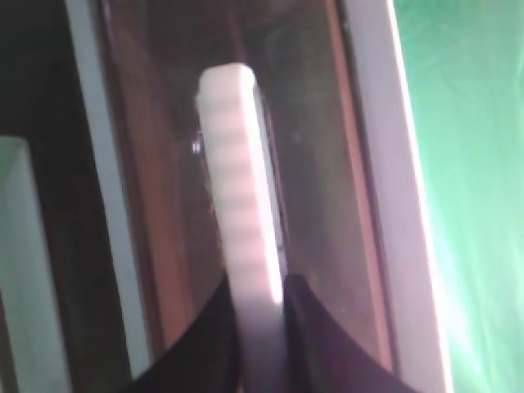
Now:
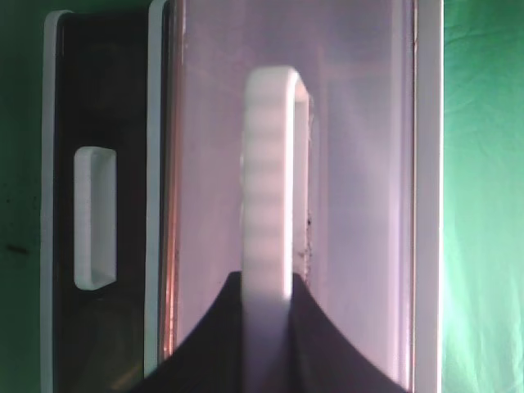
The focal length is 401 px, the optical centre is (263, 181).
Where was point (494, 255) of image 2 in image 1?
[485, 221]
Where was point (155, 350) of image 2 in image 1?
out of view
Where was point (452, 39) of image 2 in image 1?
out of view
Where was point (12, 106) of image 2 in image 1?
out of view
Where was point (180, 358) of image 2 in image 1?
on the gripper
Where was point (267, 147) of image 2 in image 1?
moved
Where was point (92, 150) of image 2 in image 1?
out of view
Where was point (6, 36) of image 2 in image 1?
out of view
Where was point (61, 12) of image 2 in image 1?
out of view
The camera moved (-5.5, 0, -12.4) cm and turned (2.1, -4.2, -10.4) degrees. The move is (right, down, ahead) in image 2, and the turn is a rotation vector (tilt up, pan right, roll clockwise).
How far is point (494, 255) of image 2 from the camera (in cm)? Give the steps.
In image 1: (485, 221)
Lens distortion: small
Corrected for the turn = (485, 221) rotated by (-2.1, 4.2, 10.4) degrees = (514, 282)
Parallax in y = 282 - 255 = 27 px
Pixels from centre = 282 - 181 = 101 px
Depth = (focal length × move down - pixels from centre × move ahead) / parallax = (401 × 0 - 101 × (-12.4)) / 27 = (0 - (-1252.4)) / 27 = 1252.4 / 27 = 46.4 cm
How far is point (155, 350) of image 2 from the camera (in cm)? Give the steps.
In image 1: out of view, so can't triangulate
Estimated depth ≈ 29.4 cm
